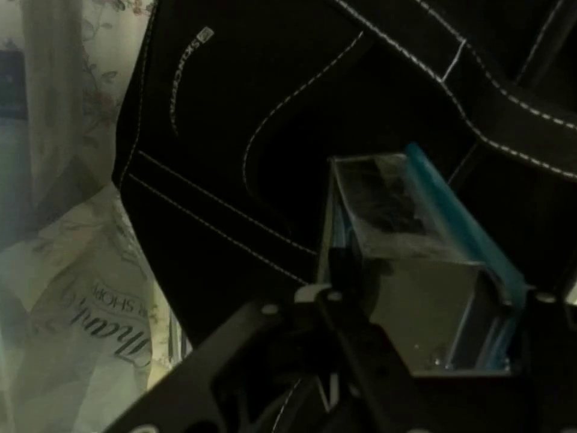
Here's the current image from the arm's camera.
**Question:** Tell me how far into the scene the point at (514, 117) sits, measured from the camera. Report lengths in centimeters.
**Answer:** approximately 19.4 centimeters

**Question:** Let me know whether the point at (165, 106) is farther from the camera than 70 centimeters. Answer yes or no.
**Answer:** no

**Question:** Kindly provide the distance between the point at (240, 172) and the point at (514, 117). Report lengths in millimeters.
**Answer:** approximately 167 millimeters

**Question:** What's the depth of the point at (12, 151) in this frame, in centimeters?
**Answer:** approximately 37.4 centimeters

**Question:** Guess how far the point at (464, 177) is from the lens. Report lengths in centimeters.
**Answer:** approximately 32.3 centimeters

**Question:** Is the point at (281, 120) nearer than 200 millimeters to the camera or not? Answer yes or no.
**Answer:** no

